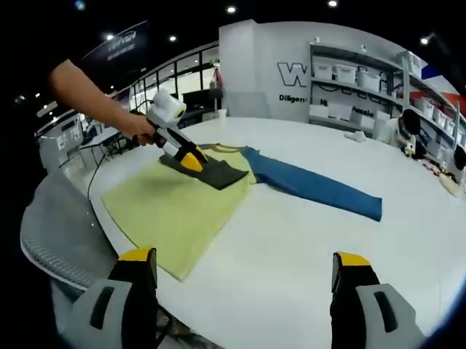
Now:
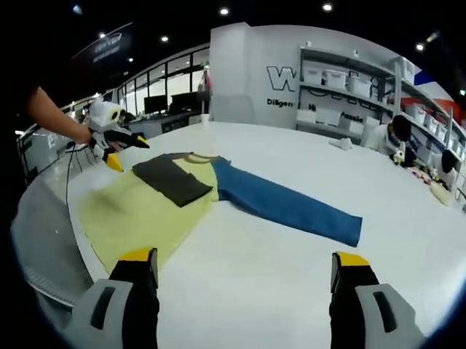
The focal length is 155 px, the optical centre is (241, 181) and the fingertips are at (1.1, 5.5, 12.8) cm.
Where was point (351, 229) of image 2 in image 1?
[373, 207]
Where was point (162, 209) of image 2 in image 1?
[201, 193]
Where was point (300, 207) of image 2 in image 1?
[329, 189]
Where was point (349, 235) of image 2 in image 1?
[373, 211]
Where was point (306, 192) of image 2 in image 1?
[331, 176]
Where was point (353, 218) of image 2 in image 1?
[374, 199]
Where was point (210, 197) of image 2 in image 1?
[248, 180]
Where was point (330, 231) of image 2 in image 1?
[357, 208]
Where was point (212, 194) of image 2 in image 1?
[249, 178]
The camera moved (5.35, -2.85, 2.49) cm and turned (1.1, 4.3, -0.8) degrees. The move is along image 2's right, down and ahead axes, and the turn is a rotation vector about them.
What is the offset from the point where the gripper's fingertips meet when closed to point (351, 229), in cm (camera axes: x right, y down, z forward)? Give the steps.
Match in image 1: (373, 207)
Lens distortion: too large to triangulate
Depth by eye ≈ 23.0 cm
Right of the camera ≈ 21.1 cm
Down from the camera ≈ 9.2 cm
From the fingertips = (right, down, depth) − fingertips = (21.1, 9.2, 23.0) − (1.1, 5.5, 12.8) = (20.0, 3.7, 10.2) cm
If I closed now, would that point be between the fingertips? no
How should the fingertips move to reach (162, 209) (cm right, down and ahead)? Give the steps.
Match in image 1: (201, 193)
Lens distortion: too large to triangulate
Depth by eye ≈ 28.1 cm
Right of the camera ≈ -16.0 cm
Down from the camera ≈ 5.7 cm
From the fingertips = (right, down, depth) − fingertips = (-16.0, 5.7, 28.1) − (1.1, 5.5, 12.8) = (-17.1, 0.2, 15.3) cm
If I closed now, would that point be between the fingertips? no
